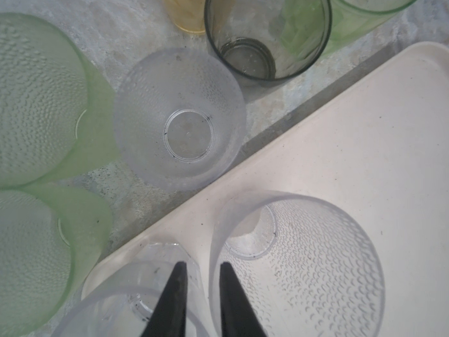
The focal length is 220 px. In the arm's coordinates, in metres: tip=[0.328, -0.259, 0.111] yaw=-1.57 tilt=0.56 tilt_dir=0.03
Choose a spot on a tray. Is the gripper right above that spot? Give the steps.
Tray: at (405, 152)
Going straight down, the gripper lands at: (205, 221)
Error right in the image ≈ 0.183 m
Error up in the image ≈ 0.058 m
Image right, in the arm's axes = (cos(yaw), sin(yaw)) = (cos(-1.57), sin(-1.57)) = (0.001, -1.000)
Image up, in the arm's axes = (-sin(yaw), cos(yaw)) = (1.000, 0.001)
Move = error right * image right + error up * image up = 0.183 * (0.001, -1.000) + 0.058 * (1.000, 0.001) = (0.058, -0.183) m
Target = tip + move = (0.328, -0.259) + (0.058, -0.183) = (0.386, -0.442) m
Distance to move = sqrt(0.058^2 + (-0.183)^2) = 0.192 m
Lined up (within 0.02 m)? 0.192 >= 0.02, so no
